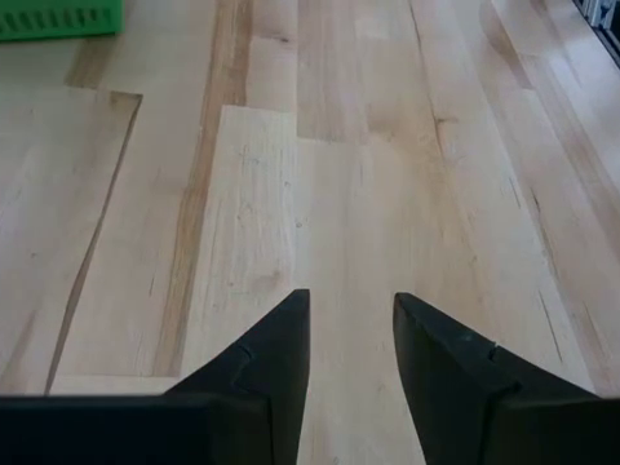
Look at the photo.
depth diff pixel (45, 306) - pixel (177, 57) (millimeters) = -97
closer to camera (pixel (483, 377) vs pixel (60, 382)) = pixel (483, 377)
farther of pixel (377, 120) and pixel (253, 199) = pixel (377, 120)
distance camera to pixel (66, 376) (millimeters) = 150
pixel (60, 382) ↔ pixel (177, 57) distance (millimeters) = 197
